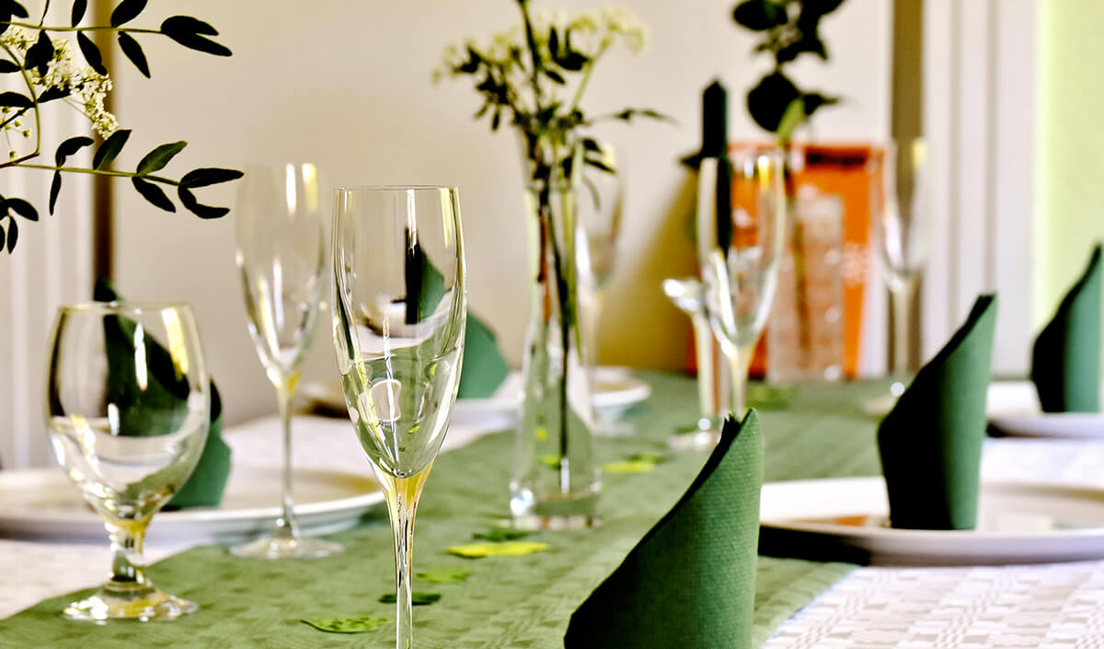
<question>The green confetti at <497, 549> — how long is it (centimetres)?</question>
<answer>5.5 cm</answer>
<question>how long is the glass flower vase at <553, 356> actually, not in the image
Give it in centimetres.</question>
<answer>22.3 cm</answer>
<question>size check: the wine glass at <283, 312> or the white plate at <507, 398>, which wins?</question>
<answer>The white plate</answer>
